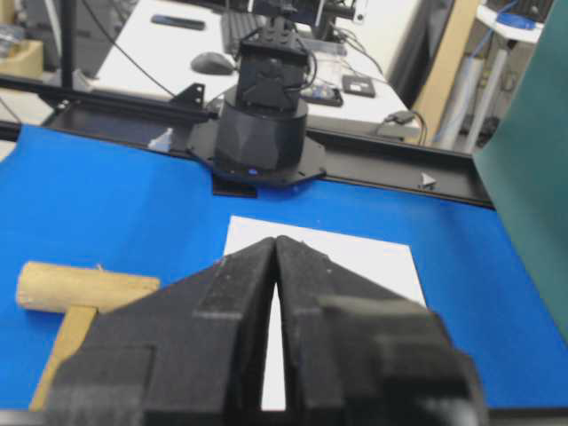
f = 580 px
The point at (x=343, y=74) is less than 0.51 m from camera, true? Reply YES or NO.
NO
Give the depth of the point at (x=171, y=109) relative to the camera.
88.8 cm
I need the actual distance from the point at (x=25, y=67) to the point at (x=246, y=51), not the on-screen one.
227.6 cm
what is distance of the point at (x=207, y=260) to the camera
59.6 cm
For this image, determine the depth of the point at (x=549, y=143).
67.8 cm
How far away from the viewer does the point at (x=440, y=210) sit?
77.1 cm
